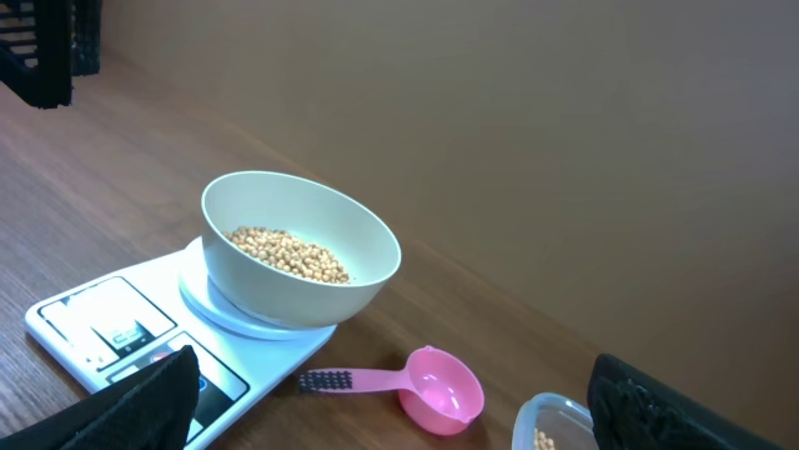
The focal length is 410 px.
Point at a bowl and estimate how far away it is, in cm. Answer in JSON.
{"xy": [276, 200], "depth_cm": 39.8}
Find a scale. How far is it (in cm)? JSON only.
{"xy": [151, 308], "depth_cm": 29.5}
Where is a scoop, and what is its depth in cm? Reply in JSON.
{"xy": [451, 394], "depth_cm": 35.5}
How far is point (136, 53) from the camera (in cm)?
83.0
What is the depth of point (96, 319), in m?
0.273
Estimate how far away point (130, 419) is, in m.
0.070
